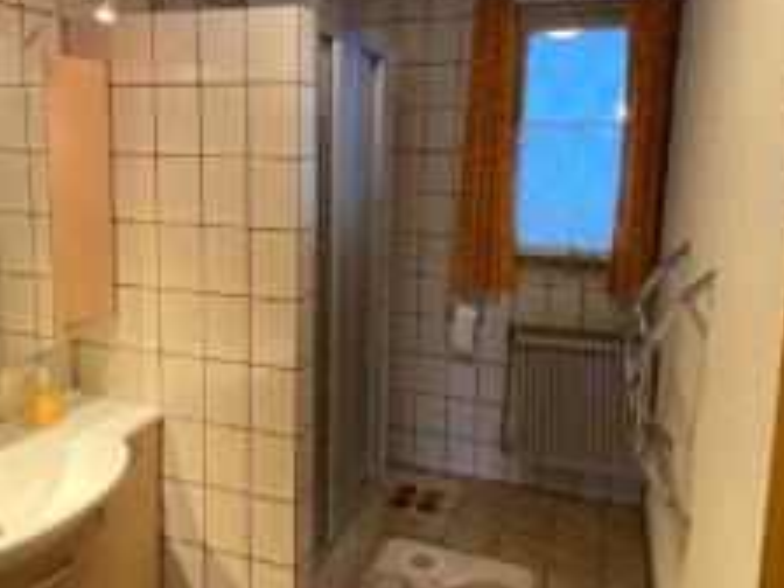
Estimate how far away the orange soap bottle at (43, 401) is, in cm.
189.9
